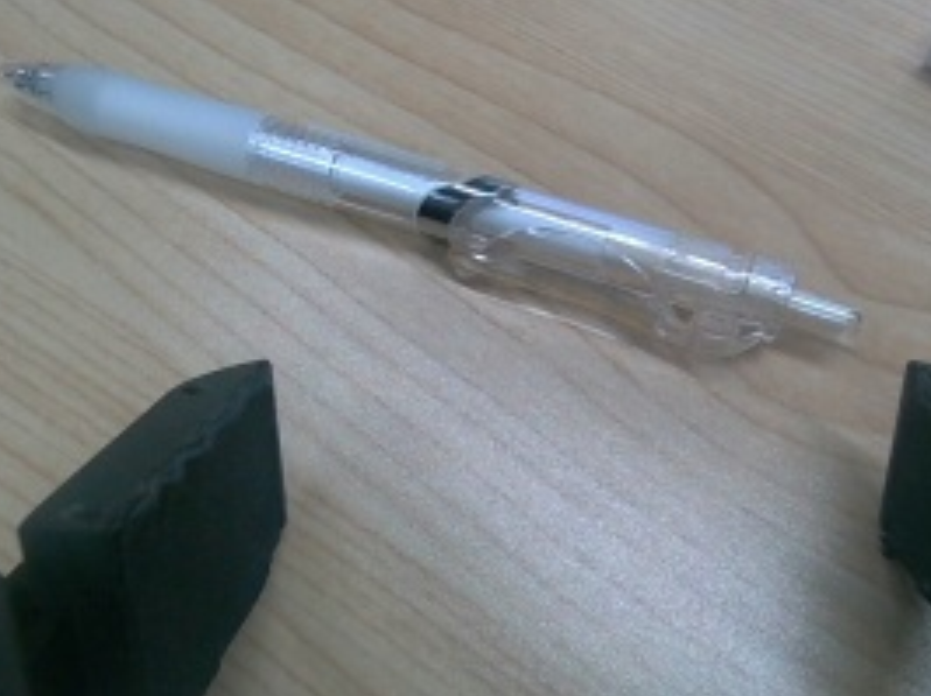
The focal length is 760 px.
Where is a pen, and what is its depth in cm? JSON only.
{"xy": [628, 278], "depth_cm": 11.2}
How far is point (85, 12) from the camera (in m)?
0.152
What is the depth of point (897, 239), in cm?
12.4
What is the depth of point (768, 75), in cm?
14.2
